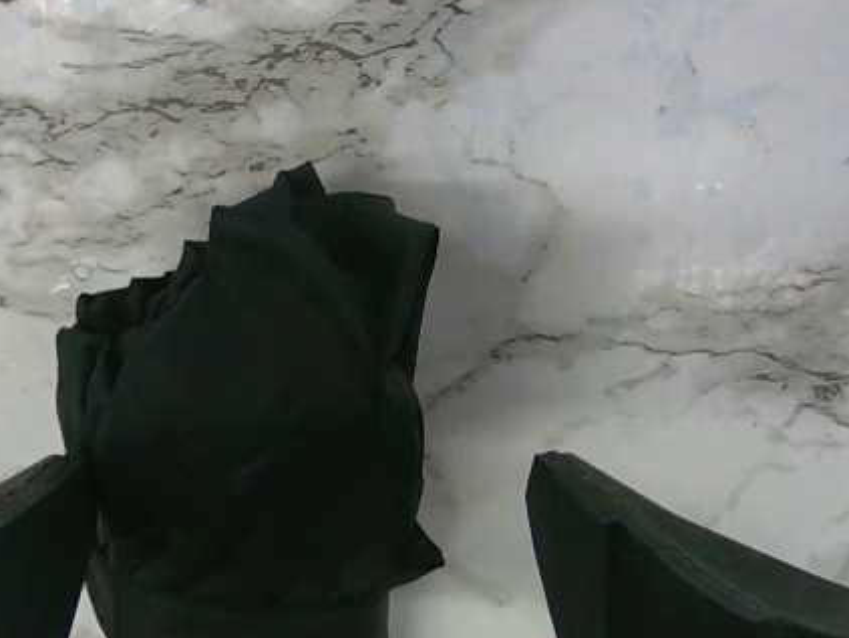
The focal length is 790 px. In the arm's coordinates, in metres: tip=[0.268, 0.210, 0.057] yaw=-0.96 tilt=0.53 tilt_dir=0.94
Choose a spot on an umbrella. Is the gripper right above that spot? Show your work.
Umbrella: pixel (238, 405)
Where the gripper would land: (311, 475)
Offset right in the image ≈ -0.010 m
Offset up in the image ≈ 0.017 m
Image right, in the arm's axes = (cos(yaw), sin(yaw)) = (cos(-0.96), sin(-0.96)) = (0.574, -0.819)
Image up, in the arm's axes = (-sin(yaw), cos(yaw)) = (0.819, 0.574)
Move = offset right × image right + offset up × image up = -0.010 × (0.574, -0.819) + 0.017 × (0.819, 0.574) = (0.008, 0.018) m
New position = tip + move = (0.268, 0.210) + (0.008, 0.018) = (0.276, 0.228) m
Distance to move = √(0.008² + 0.018²) = 0.01970 m
Lined up (within 0.02 m)? 0.01970 < 0.02, so yes
